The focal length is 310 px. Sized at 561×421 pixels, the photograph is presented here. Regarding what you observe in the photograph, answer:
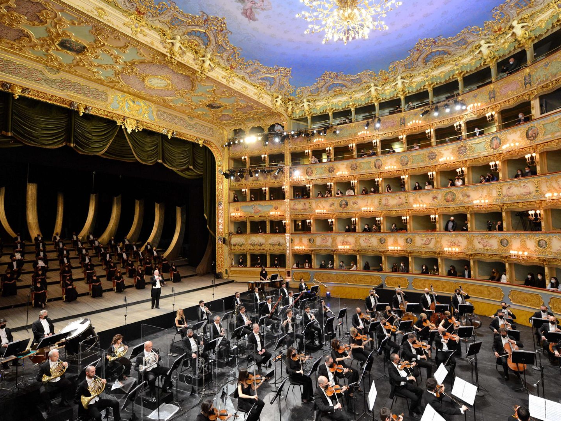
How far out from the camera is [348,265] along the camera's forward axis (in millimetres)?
20384

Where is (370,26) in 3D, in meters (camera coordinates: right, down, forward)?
(3.66, -7.46, 12.65)

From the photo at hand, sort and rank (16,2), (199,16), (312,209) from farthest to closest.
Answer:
1. (312,209)
2. (199,16)
3. (16,2)

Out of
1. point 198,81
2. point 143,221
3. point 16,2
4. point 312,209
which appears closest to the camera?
point 16,2

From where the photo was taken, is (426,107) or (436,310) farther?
(426,107)

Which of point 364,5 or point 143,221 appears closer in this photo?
point 364,5

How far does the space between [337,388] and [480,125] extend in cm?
1637

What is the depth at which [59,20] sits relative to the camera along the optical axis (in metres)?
11.4

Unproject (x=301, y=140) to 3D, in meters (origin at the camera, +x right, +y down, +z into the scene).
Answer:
(1.45, -4.77, 21.42)

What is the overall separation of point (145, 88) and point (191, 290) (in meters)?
11.2

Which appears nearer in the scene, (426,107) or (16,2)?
(16,2)

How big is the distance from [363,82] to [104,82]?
1408 cm

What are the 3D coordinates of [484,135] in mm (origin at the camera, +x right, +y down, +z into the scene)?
(9734, -3601, 14709)

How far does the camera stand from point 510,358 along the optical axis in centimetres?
796

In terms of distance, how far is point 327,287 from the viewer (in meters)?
19.3

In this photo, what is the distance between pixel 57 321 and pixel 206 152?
13.8 metres

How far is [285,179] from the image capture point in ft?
70.4

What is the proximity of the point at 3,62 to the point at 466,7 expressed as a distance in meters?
19.0

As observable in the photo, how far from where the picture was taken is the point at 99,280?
1585 cm

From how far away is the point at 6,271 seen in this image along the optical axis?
583 inches

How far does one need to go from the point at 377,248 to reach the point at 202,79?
13158 millimetres

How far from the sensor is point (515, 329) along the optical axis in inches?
351

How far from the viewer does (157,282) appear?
548 inches
